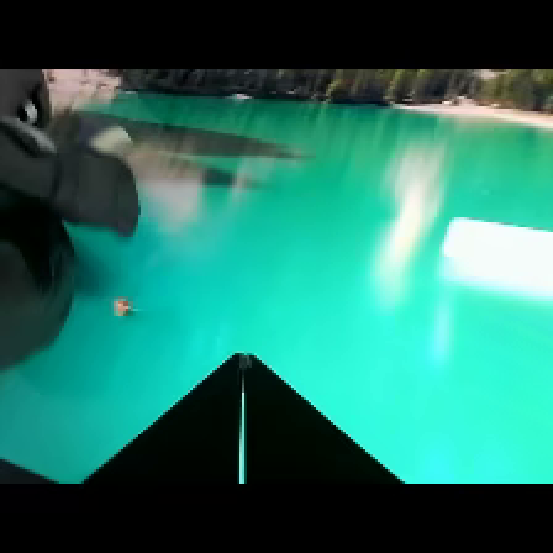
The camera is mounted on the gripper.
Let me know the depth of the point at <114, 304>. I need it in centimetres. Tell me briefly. Around 47.9 cm.
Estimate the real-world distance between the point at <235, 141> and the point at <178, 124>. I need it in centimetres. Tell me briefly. About 6.5 cm, straight-line.
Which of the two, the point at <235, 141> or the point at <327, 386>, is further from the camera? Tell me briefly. It's the point at <235, 141>.
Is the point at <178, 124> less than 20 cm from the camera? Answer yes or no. no
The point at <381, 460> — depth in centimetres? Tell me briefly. 36.9 cm from the camera.
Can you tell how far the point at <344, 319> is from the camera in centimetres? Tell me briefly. It's roughly 40.7 cm from the lens.
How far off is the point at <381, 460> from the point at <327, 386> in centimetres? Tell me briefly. The distance is about 6.1 cm.
